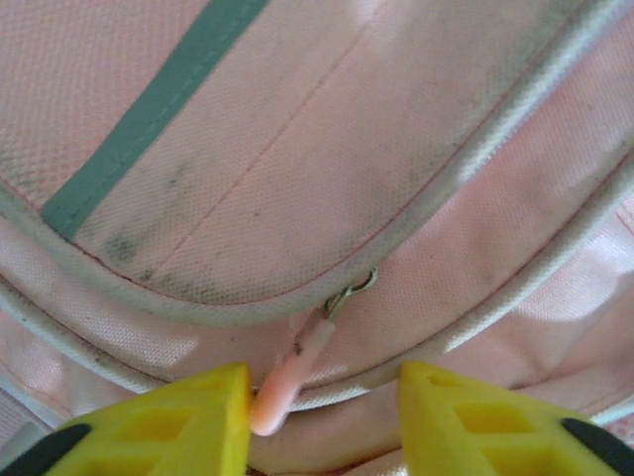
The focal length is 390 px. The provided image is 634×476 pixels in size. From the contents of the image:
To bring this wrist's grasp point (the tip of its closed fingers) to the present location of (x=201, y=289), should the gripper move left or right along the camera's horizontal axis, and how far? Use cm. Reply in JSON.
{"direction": "left", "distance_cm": 2.7}

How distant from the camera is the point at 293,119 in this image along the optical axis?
82mm

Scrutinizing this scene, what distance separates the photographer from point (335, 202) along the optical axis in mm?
85

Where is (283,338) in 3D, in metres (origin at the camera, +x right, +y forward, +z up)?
(-0.008, 0.094, -0.025)

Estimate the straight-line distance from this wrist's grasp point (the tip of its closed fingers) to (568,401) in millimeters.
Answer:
66

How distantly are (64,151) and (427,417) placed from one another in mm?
88

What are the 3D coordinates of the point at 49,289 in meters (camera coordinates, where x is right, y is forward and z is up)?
(-0.061, 0.088, -0.012)

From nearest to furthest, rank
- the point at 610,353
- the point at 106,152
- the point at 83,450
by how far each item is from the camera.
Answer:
the point at 83,450, the point at 106,152, the point at 610,353

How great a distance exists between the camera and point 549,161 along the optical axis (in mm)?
86

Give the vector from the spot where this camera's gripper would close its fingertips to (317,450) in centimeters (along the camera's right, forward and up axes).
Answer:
(-0.2, 0.7, -2.1)

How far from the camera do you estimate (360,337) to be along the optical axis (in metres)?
0.092

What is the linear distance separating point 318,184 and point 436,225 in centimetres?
3.0

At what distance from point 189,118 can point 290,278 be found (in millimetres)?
40

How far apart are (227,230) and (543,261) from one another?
0.228ft

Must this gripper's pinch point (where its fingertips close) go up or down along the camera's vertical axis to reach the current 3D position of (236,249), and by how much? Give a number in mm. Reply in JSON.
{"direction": "up", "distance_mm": 32}

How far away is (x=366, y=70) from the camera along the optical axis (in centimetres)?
8.2

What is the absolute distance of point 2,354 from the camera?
0.331 ft

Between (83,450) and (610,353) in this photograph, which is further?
(610,353)

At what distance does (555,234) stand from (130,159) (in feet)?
0.305

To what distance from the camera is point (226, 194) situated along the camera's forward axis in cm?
8.2

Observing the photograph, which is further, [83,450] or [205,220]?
[205,220]

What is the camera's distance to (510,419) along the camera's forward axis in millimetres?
69

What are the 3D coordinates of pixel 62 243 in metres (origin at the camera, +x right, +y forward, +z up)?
(-0.054, 0.081, -0.002)

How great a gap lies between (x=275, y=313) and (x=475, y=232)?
0.163 ft

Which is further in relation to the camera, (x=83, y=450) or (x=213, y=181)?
(x=213, y=181)

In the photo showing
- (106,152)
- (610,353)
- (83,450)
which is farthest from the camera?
(610,353)

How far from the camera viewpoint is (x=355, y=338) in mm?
92
